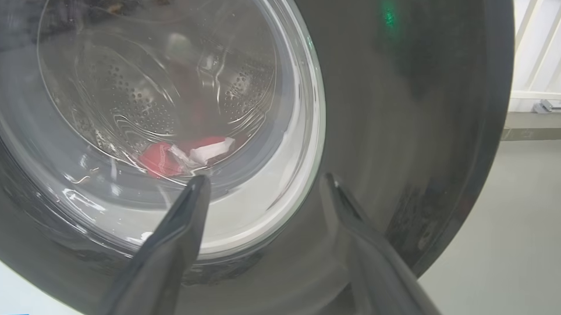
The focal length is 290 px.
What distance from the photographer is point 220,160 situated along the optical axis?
0.417 metres

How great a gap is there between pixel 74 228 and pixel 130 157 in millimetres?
113

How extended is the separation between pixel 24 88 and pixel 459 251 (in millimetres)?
1007

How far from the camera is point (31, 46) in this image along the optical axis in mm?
274

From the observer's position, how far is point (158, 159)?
0.403 metres

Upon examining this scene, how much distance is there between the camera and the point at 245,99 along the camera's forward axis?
1.256ft

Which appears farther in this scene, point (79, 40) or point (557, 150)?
point (557, 150)

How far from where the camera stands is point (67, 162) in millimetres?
331

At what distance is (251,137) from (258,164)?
0.154ft

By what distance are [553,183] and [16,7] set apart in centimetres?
172.8

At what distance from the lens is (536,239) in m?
0.890

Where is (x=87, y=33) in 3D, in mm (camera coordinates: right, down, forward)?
(-219, -142, 305)

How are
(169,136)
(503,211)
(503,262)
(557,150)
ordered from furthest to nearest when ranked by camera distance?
1. (557,150)
2. (503,211)
3. (503,262)
4. (169,136)

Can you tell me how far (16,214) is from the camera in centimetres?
29.1

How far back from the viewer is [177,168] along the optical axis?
41.2 centimetres

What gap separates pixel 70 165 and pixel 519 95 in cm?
214.1

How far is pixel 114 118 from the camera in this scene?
36.9 centimetres

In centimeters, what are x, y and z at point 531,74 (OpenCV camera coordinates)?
(141.2, -47.1, 160.8)

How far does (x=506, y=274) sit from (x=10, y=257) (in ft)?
3.376

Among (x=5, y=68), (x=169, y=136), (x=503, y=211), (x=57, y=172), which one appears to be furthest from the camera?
(x=503, y=211)

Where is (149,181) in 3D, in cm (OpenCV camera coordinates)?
(-18.2, 3.4, 38.7)

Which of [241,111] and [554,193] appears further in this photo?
[554,193]

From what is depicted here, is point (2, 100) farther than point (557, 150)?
No
